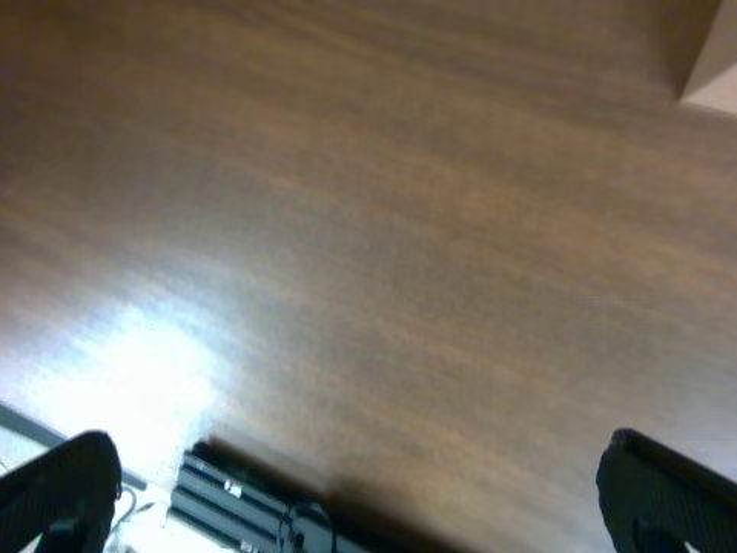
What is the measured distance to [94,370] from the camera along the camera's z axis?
0.426 meters

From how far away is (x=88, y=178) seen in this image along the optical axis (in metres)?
0.407

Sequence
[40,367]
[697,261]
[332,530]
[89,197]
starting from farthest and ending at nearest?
[40,367]
[89,197]
[332,530]
[697,261]

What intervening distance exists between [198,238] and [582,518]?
0.340 m

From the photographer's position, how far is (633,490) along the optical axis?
3.30 inches

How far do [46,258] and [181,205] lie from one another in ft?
0.474

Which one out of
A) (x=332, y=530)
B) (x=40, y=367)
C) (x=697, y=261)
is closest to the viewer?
(x=697, y=261)

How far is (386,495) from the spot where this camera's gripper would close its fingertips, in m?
0.301

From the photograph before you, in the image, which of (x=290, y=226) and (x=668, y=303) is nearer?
(x=668, y=303)

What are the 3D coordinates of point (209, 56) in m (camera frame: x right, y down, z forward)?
(-0.117, -0.163, 0.367)

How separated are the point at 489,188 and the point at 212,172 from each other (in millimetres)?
204

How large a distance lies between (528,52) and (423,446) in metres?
0.272

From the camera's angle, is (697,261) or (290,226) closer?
(697,261)

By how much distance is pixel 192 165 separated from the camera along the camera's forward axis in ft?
1.247

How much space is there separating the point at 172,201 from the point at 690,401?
0.387 meters

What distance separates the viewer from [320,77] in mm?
347

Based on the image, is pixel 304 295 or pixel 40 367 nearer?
pixel 304 295

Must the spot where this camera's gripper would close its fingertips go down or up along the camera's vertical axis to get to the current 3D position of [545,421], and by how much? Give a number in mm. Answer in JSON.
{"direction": "down", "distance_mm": 63}

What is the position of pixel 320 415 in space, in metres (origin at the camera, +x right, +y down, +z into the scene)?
(-0.036, 0.104, 0.375)

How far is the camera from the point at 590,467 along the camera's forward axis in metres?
0.327

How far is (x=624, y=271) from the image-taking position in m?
0.310

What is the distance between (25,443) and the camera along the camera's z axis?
455 millimetres

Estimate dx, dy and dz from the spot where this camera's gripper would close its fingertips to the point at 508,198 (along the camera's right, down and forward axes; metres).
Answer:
(0.092, -0.084, 0.228)

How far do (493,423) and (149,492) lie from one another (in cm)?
29.7

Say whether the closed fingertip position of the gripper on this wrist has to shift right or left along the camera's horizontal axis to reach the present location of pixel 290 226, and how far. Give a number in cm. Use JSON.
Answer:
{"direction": "left", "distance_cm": 5.6}

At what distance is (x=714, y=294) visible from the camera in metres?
0.298

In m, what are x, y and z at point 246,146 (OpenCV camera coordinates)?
(-0.090, -0.095, 0.367)
